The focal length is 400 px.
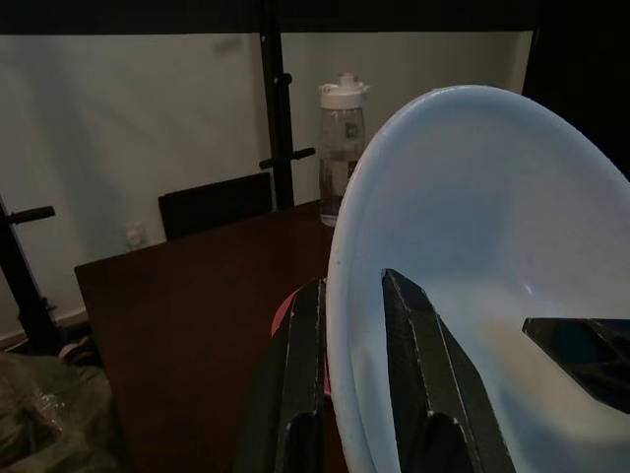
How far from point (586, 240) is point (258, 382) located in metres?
0.139

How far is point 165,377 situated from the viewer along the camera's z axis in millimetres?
376

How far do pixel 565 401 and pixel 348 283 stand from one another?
0.106 meters

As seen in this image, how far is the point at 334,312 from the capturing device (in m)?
0.083

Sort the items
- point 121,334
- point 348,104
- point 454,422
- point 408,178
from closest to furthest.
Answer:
point 454,422 < point 408,178 < point 121,334 < point 348,104

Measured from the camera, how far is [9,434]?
2.057 feet

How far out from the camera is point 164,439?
31.9 centimetres

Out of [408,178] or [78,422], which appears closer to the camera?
[408,178]

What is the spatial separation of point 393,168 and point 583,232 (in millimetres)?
85

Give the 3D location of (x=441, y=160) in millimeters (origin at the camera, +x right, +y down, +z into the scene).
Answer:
(40, -25, 133)

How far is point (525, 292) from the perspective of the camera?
0.524ft

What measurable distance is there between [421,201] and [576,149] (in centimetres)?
5.6

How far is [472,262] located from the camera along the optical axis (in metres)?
0.157

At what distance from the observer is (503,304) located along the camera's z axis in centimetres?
15.8

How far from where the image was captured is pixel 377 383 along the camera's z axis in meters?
0.112

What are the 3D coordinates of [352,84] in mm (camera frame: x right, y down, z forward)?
(48, -230, 606)

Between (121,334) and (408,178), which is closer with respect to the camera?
(408,178)

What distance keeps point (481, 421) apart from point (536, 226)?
111 millimetres

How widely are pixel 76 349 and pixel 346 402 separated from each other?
1.196 m

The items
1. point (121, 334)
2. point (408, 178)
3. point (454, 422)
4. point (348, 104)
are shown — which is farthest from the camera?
point (348, 104)

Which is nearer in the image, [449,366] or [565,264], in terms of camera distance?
[449,366]

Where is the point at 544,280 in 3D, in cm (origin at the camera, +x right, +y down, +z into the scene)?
(8.9, 1.8, 15.9)

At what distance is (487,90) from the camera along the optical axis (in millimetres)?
121
